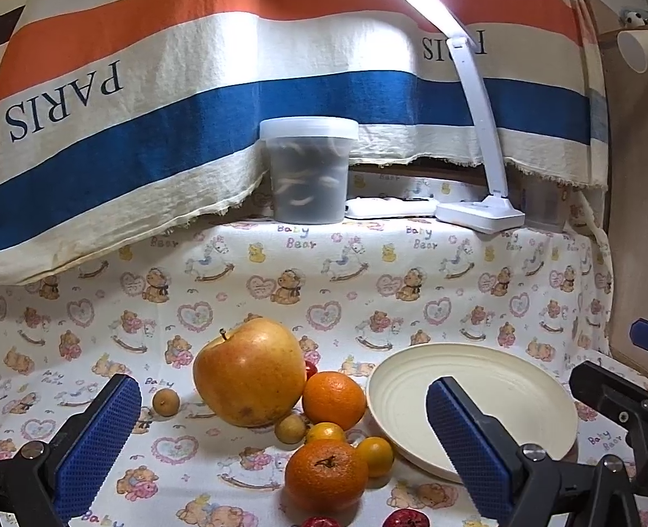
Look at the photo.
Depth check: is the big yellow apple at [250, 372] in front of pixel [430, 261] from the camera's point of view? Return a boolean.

true

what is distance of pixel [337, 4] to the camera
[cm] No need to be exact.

31 cm

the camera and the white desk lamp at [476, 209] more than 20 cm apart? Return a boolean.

true

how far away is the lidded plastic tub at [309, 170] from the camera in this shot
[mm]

325 mm

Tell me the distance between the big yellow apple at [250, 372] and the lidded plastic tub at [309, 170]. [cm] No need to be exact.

20 cm

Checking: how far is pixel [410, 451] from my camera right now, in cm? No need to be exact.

19 cm

